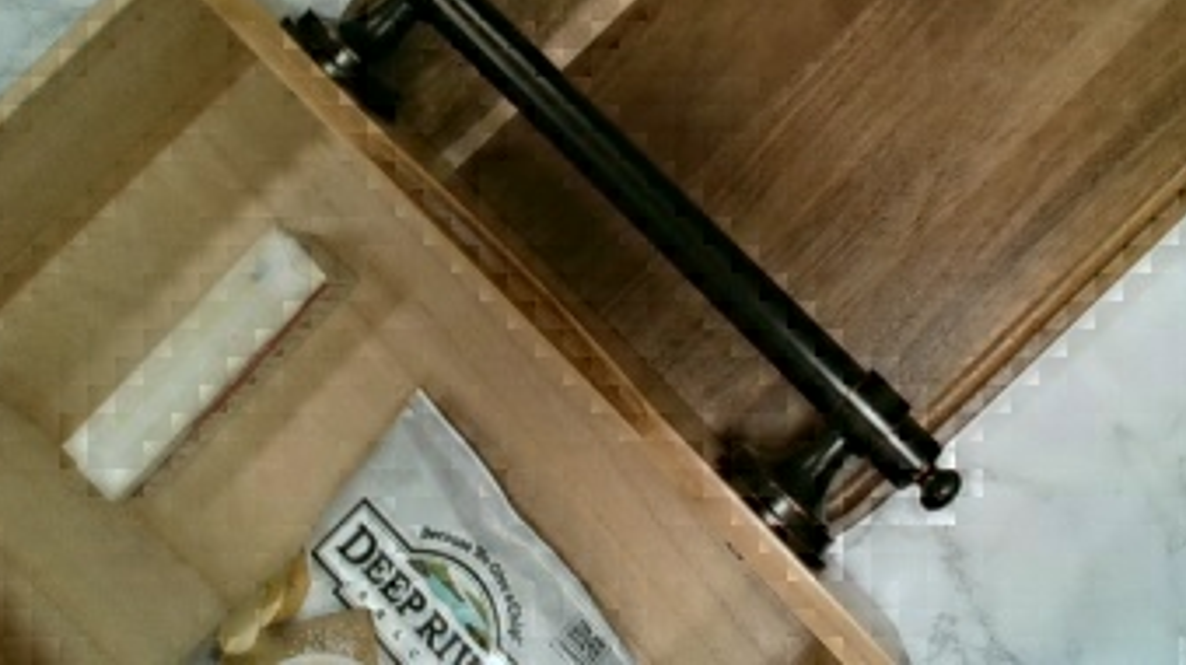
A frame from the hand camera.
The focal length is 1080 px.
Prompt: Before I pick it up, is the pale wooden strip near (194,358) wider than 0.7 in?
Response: Yes

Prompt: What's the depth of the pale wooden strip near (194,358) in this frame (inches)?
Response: 15.7

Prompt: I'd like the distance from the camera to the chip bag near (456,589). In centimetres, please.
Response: 39.4

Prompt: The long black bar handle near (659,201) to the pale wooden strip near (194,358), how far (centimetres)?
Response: 18.4

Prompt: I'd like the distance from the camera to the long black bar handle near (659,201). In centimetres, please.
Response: 37.8

